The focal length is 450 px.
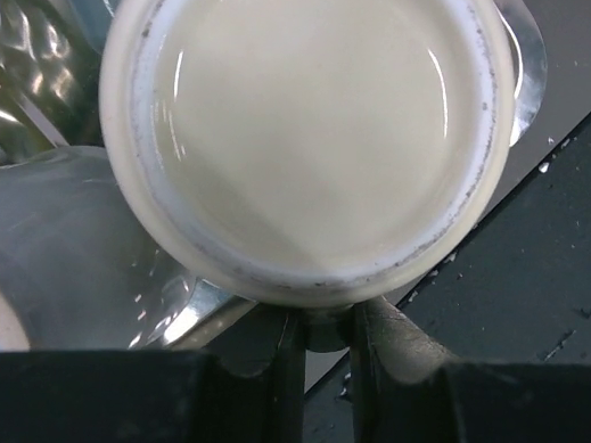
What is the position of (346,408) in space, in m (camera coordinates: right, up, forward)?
(0.023, -0.082, 0.194)

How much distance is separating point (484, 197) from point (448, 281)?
105 millimetres

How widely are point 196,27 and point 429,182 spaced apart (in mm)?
53

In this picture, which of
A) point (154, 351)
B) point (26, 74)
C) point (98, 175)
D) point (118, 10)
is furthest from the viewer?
point (26, 74)

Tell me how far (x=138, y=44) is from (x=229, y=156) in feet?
0.083

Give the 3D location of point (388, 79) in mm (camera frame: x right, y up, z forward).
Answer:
(18, 27, 84)

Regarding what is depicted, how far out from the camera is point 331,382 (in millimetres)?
193

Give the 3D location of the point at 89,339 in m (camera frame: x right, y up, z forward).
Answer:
(-0.051, -0.030, 0.114)

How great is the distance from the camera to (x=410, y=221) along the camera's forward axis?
0.088 metres

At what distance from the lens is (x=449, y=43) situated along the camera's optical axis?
0.269ft

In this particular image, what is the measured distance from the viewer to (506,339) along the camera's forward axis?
0.611 ft

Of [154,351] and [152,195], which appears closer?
[154,351]

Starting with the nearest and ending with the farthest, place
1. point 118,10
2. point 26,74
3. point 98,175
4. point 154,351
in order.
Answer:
1. point 154,351
2. point 118,10
3. point 98,175
4. point 26,74

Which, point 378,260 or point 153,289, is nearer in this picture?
point 378,260

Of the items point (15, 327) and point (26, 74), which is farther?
point (26, 74)

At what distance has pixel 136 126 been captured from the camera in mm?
84

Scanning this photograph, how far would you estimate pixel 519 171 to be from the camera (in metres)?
0.179

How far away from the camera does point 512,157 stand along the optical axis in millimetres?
178

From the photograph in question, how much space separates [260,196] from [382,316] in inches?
1.46

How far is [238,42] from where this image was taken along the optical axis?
0.271 ft

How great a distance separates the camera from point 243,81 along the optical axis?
0.084m

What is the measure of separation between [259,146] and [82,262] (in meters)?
0.065
